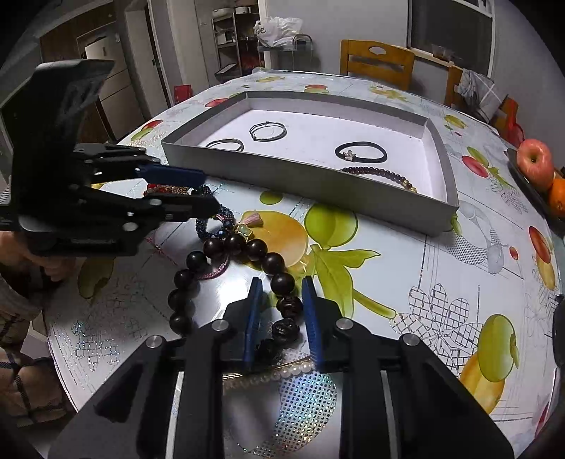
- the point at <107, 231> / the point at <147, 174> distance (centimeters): 7.6
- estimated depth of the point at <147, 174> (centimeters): 14.2
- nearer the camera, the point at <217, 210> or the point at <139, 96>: point at <217, 210>
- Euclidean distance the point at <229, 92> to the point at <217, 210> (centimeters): 44.3
